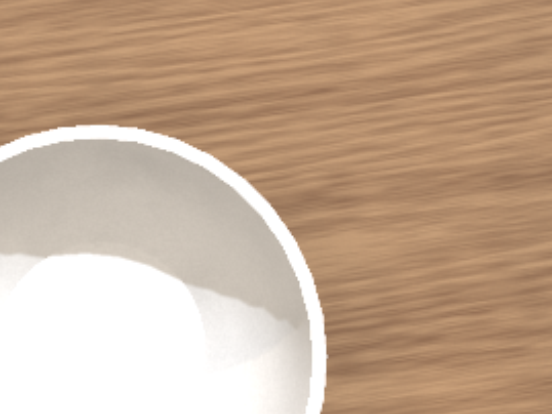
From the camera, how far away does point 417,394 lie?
25.7 cm

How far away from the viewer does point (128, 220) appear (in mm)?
243

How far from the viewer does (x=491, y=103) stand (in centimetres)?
26.8

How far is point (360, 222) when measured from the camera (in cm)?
26.0

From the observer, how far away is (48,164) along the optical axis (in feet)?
0.733

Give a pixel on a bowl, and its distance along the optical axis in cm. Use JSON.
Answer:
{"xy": [95, 343], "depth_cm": 24.3}
